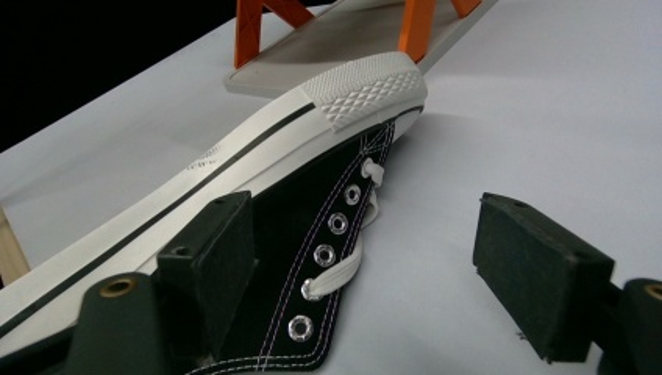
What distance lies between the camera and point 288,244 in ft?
0.49

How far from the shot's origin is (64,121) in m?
0.55

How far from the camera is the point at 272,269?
0.15m

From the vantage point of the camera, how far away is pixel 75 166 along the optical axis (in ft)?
1.27

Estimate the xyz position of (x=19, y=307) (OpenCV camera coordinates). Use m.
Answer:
(-0.103, 0.039, 0.112)

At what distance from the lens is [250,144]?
0.14m

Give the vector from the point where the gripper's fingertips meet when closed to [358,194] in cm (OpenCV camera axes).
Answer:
(0.5, -0.5, 5.7)

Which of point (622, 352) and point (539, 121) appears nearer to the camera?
point (622, 352)

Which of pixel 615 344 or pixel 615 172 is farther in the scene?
pixel 615 172

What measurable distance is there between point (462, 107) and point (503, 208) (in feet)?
0.52

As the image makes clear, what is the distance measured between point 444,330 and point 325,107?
104mm

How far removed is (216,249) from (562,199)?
0.514ft

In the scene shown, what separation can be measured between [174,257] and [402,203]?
14.0cm

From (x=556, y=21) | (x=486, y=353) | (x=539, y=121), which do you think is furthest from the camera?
(x=556, y=21)

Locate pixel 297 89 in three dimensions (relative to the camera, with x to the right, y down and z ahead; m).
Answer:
(-0.014, -0.044, 0.151)

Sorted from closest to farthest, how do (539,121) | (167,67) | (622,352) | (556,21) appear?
(622,352), (539,121), (556,21), (167,67)

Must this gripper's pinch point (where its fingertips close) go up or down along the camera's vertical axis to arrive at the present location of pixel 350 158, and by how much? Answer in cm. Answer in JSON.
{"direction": "up", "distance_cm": 2.3}

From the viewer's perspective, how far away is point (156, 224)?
13.1 cm

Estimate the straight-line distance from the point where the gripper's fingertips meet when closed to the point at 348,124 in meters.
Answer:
0.06

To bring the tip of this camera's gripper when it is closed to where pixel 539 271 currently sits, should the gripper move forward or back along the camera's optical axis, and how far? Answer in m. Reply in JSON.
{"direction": "back", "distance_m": 0.037}

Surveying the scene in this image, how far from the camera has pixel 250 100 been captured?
1.170 feet

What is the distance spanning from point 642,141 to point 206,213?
0.20 metres

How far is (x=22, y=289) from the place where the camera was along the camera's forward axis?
114 mm

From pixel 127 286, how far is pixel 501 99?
23.3 centimetres

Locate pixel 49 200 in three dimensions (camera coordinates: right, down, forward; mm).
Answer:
(-285, 12, 342)

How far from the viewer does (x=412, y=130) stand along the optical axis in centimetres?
23.0

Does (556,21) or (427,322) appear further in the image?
(556,21)
